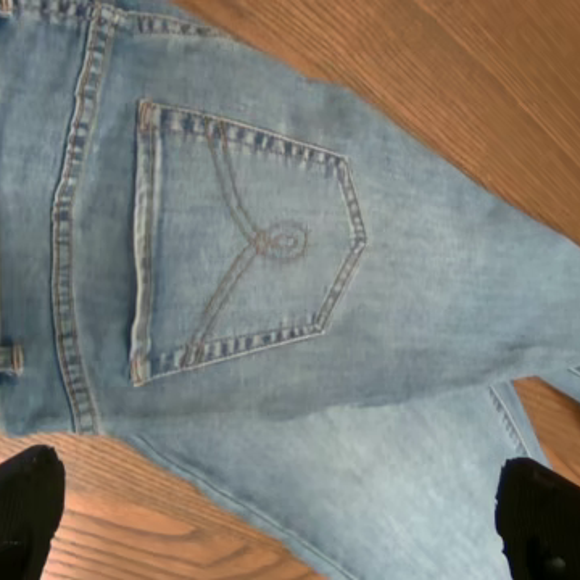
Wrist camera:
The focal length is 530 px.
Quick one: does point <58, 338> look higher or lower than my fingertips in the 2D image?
Higher.
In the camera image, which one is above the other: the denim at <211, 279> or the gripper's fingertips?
The denim at <211, 279>.
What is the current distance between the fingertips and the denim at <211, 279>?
22.6cm.
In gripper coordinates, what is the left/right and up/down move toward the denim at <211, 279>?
Left by 4.3cm, then down by 6.0cm.
